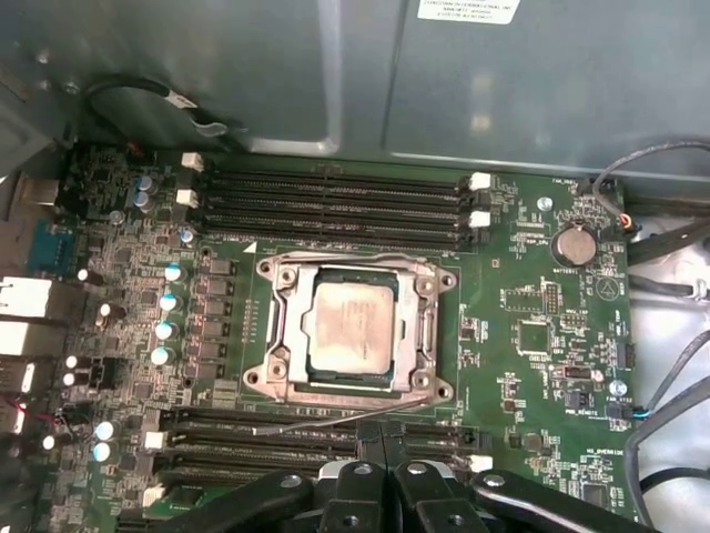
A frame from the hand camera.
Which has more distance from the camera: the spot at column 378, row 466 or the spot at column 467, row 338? The spot at column 467, row 338
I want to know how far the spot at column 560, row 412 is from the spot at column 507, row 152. 13.3 centimetres
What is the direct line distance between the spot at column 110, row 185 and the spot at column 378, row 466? 20.8 centimetres
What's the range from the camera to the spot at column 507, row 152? 22.4 centimetres
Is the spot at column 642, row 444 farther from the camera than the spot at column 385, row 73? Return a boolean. True
